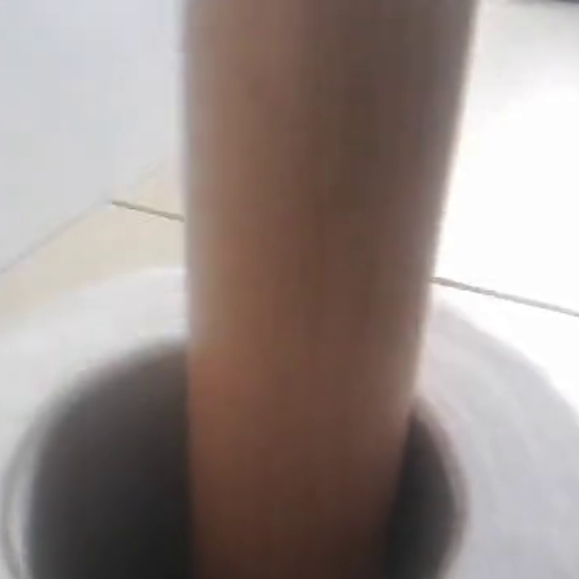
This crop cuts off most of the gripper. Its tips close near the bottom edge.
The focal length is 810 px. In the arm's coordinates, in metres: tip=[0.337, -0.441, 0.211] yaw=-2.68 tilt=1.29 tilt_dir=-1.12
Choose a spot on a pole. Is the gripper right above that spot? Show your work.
Pole: at (317, 248)
Going straight down, the gripper lands: below the image
Offset right in the image ≈ 0.003 m
Offset up in the image ≈ -0.018 m (as if seen from straight overhead; perspective puts the point's pixel above the landing spot)
Image right, in the arm's axes = (cos(yaw), sin(yaw)) = (cos(-2.68), sin(-2.68)) = (-0.895, -0.445)
Image up, in the arm's axes = (-sin(yaw), cos(yaw)) = (0.445, -0.895)
Move = offset right · image right + offset up · image up = 0.003 · (-0.895, -0.445) + (-0.018) · (0.445, -0.895) = (-0.011, 0.015) m
Goal = tip + move = (0.337, -0.441) + (-0.011, 0.015) = (0.326, -0.426) m
Distance to move = √((-0.011)² + 0.015²) = 0.019 m
Lined up (within 0.02 m)? 0.019 < 0.02, so yes
